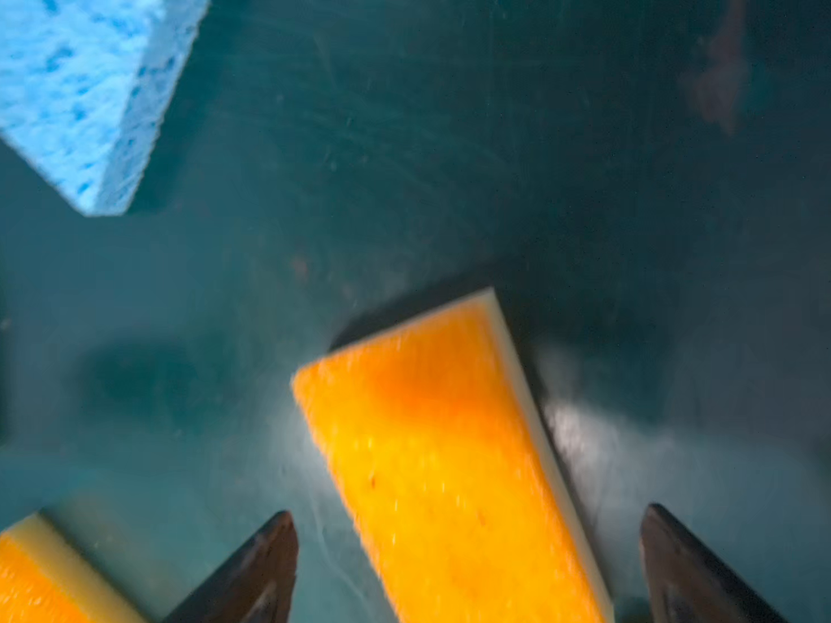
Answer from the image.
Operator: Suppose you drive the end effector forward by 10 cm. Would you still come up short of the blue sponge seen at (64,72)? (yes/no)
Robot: no
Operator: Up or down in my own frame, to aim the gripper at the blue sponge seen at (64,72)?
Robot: up
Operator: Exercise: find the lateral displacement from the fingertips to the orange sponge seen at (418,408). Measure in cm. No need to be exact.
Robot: 1 cm left
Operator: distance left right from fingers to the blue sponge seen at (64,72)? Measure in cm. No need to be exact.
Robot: 13 cm left
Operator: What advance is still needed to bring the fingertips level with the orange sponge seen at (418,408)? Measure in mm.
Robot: approximately 27 mm
